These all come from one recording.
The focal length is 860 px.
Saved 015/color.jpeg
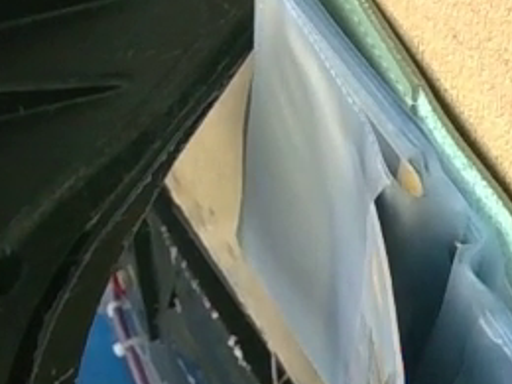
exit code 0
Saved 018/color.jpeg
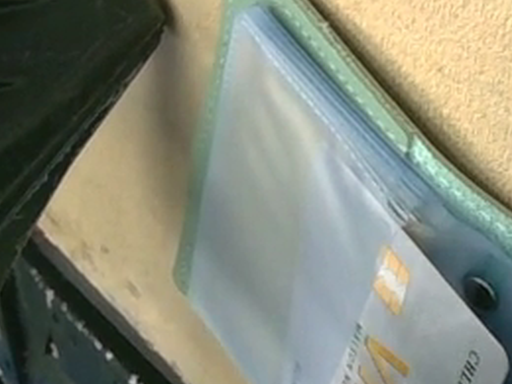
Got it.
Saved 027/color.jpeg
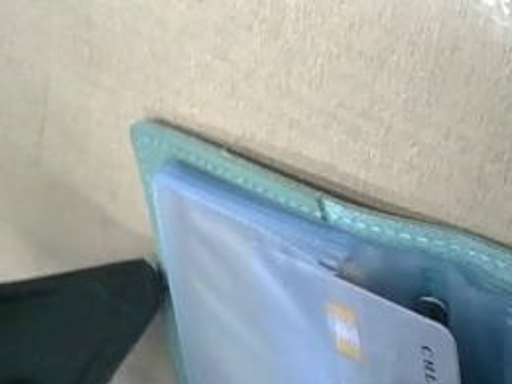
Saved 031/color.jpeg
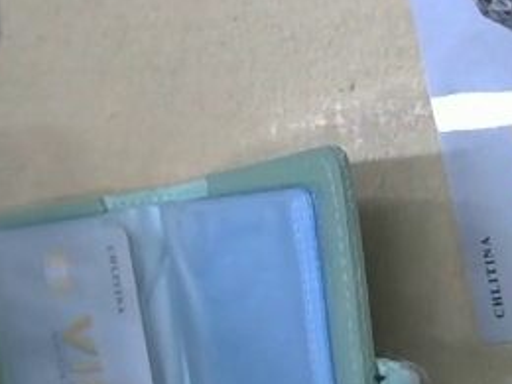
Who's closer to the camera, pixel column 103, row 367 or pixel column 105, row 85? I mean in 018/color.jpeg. pixel column 105, row 85
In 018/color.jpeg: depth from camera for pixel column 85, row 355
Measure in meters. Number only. 0.346
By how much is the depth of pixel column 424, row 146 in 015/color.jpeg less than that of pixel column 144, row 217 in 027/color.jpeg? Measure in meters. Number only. 0.078
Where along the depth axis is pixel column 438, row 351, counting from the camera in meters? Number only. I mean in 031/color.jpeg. 0.190
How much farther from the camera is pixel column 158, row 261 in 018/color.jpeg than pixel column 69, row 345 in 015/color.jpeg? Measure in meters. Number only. 0.068
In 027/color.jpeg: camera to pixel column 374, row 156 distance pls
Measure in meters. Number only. 0.148
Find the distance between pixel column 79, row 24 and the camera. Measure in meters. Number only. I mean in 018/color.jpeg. 0.200
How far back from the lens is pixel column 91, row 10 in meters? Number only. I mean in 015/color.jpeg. 0.194
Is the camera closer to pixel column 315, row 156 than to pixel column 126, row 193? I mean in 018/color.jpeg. yes
